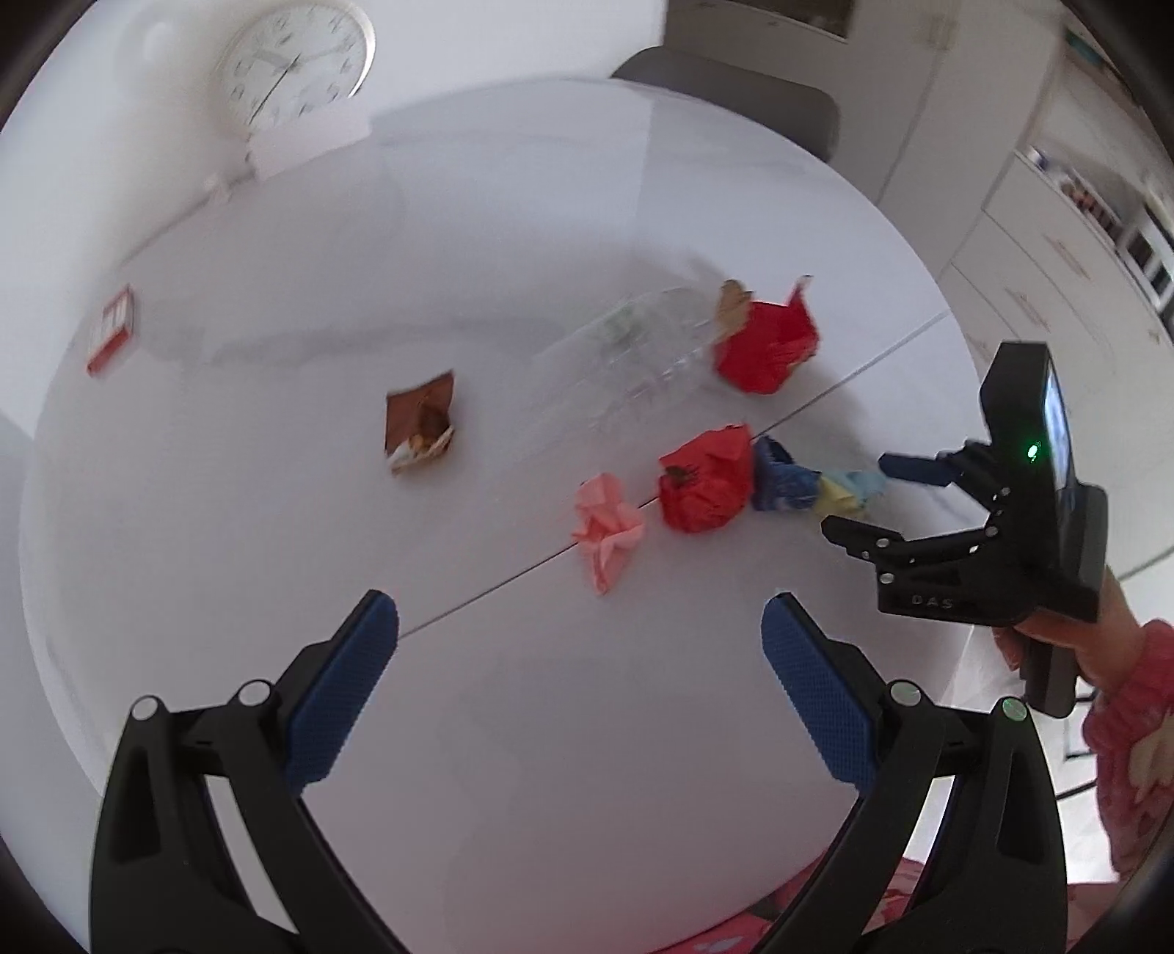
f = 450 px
Operator: Suppose the image is rotated so its right edge becomes the top edge. Would the crumpled pink paper wad be above or below the brown torn snack wrapper?
Robot: Above.
Operator: Suppose a hand passes sideways just in front of the lens, blocking the brown torn snack wrapper later than the crumpled pink paper wad. From which side, right or left, did it enter?
Robot: Right.
